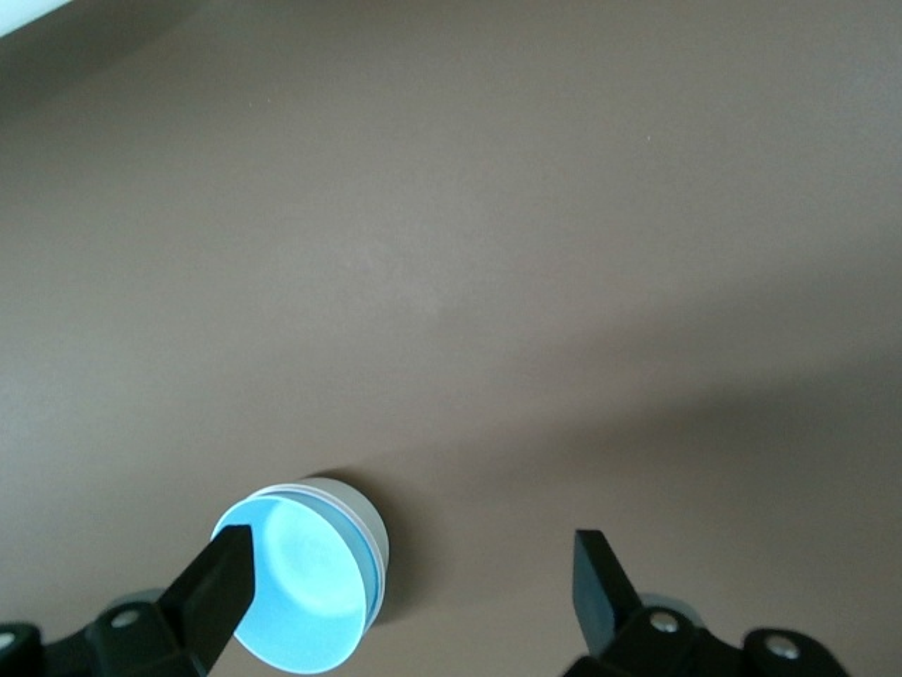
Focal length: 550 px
The light blue bowl near 320,550 sits 0.267 m from the gripper's fingertips.
